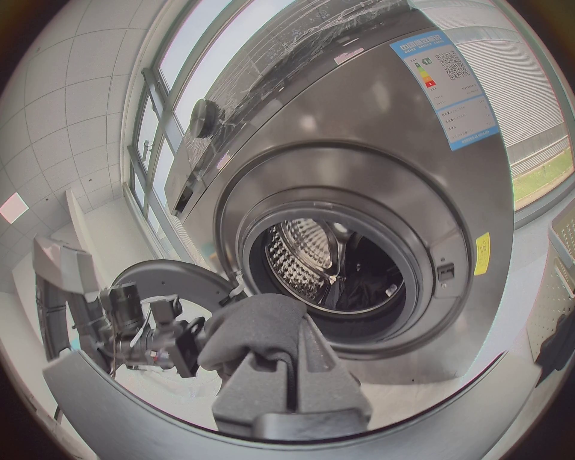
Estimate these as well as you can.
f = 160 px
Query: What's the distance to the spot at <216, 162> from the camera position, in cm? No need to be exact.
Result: 21
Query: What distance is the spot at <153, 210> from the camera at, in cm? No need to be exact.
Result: 202
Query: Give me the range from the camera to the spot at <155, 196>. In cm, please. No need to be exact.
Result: 202
